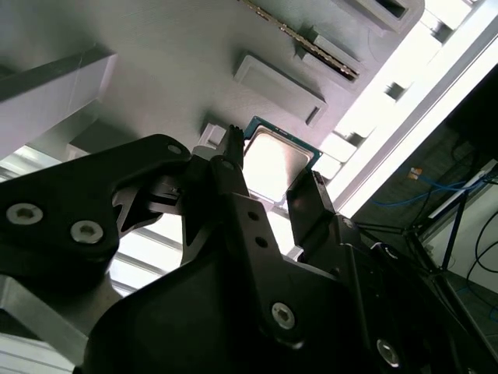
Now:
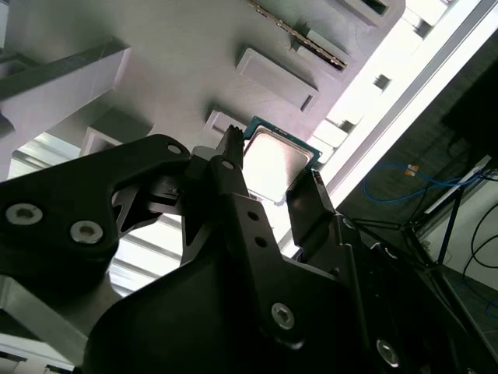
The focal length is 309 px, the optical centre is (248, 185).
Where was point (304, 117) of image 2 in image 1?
[310, 130]
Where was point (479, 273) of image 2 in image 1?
[483, 277]
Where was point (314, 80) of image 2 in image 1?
[321, 90]
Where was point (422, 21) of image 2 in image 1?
[441, 24]
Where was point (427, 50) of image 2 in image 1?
[446, 57]
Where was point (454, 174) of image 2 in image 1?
[458, 178]
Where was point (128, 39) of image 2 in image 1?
[113, 44]
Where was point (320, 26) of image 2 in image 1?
[328, 30]
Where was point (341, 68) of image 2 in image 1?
[353, 78]
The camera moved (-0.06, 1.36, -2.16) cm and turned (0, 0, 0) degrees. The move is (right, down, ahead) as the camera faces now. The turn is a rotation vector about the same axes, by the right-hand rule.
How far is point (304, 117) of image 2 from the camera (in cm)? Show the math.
In image 1: (310, 130)
Lens distortion: small
With the camera's turn undone = (310, 130) rotated by (0, 0, 0) degrees = (310, 130)
Parallax in y = 130 - 117 = 13 px
Pixels from centre = 130 - 185 = -55 px
Depth = (focal length * move down - pixels from centre * move ahead) / parallax = (309 * 1.36 - (-55) * (-2.16)) / 13 = (420.24 - 118.8) / 13 = 301.44 / 13 = 23.2 cm
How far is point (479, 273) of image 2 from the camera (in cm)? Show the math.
In image 1: (483, 277)
Lens distortion: small
With the camera's turn undone = (483, 277) rotated by (0, 0, 0) degrees = (483, 277)
Parallax in x = 483 - 479 = 4 px, too small to triangulate
Depth by eye: about 134.8 cm
